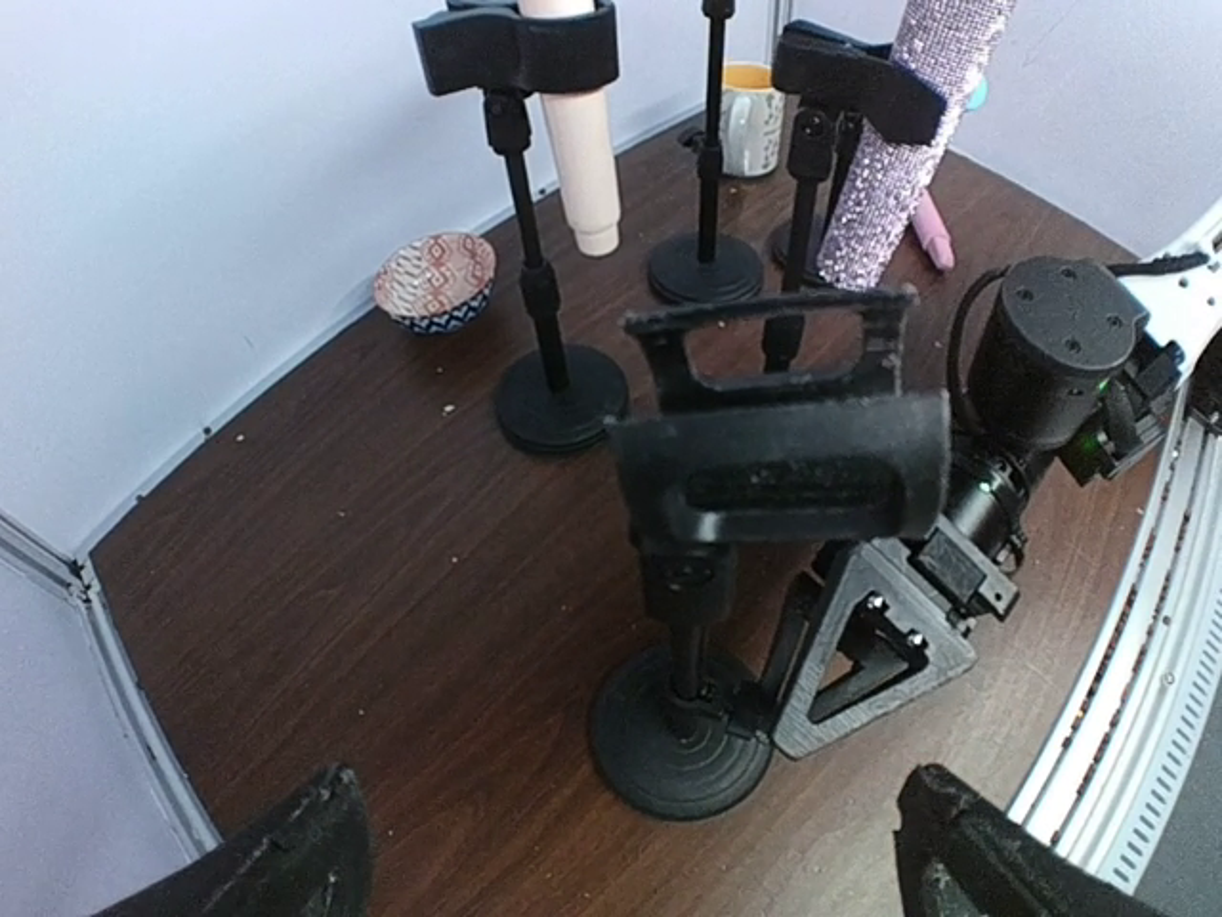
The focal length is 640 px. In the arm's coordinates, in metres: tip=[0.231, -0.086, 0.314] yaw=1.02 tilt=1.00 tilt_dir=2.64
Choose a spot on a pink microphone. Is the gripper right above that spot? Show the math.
Pink microphone: at (948, 37)
Going straight down, the gripper lands at: (672, 837)
Error right in the image: about 0.125 m
Error up in the image: about 0.244 m
Image right, in the arm's axes = (cos(yaw), sin(yaw)) = (cos(1.02), sin(1.02)) = (0.523, 0.852)
Image up, in the arm's axes = (-sin(yaw), cos(yaw)) = (-0.852, 0.523)
Move = error right * image right + error up * image up = 0.125 * (0.523, 0.852) + 0.244 * (-0.852, 0.523) = (-0.143, 0.234) m
Goal = tip + move = (0.231, -0.086) + (-0.143, 0.234) = (0.088, 0.148) m
Length of the move = sqrt((-0.143)^2 + 0.234^2) = 0.274 m
Lined up (within 0.02 m)? 0.274 >= 0.02, so no
